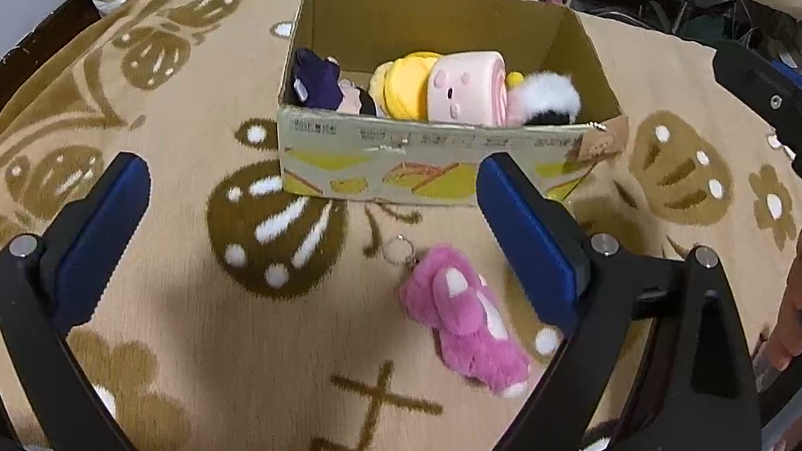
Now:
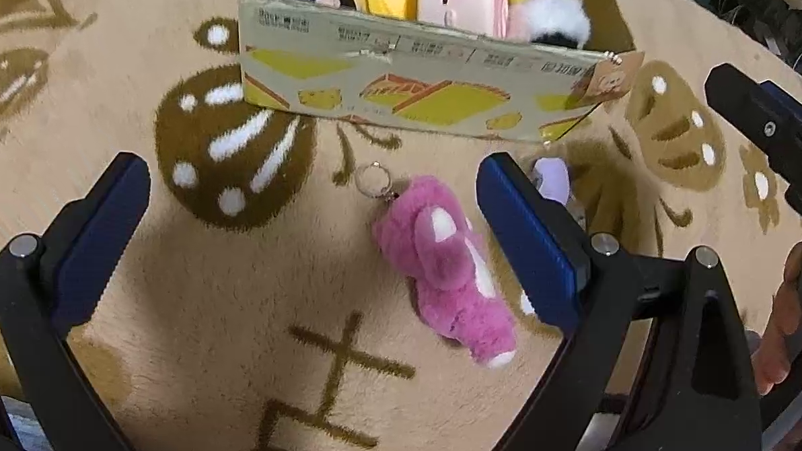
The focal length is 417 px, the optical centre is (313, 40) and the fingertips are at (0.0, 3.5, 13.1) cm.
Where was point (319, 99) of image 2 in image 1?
[348, 185]
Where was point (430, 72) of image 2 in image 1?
[439, 157]
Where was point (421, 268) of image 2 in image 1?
[441, 319]
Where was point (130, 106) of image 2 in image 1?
[182, 197]
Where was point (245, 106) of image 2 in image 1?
[284, 194]
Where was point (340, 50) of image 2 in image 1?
[362, 146]
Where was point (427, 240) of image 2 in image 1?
[444, 296]
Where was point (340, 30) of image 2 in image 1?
[361, 132]
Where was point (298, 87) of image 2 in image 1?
[329, 177]
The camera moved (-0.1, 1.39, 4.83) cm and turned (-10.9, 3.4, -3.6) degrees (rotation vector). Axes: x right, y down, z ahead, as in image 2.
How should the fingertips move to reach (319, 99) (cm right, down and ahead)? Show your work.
Match in image 1: (348, 185)
Lens distortion: small
With the camera's turn undone = (348, 185) rotated by (10.9, -3.4, 3.6) degrees = (316, 101)
Parallax in x = 316 − 319 = -3 px, too small to triangulate
Estimated depth ≈ 26.2 cm
Right of the camera = (x − centre x) × depth / focal length = (319 − 313) × 26.2 / 417 = 0.4 cm
Down from the camera = (y − centre y) × depth / focal length = (99 − 40) × 26.2 / 417 = 3.7 cm
From the fingertips = (right, down, depth) − fingertips = (0.4, 3.7, 26.2) − (0.0, 3.5, 13.1) = (0.4, 0.2, 13.1) cm
Between the fingers? no
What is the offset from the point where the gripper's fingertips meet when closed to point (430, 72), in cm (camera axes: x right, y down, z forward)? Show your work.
Match in image 1: (439, 157)
Lens distortion: too large to triangulate
Estimated depth ≈ 22.3 cm
Right of the camera ≈ 6.4 cm
Down from the camera ≈ 1.8 cm
From the fingertips = (right, down, depth) − fingertips = (6.4, 1.8, 22.3) − (0.0, 3.5, 13.1) = (6.4, -1.7, 9.2) cm
Between the fingers? no
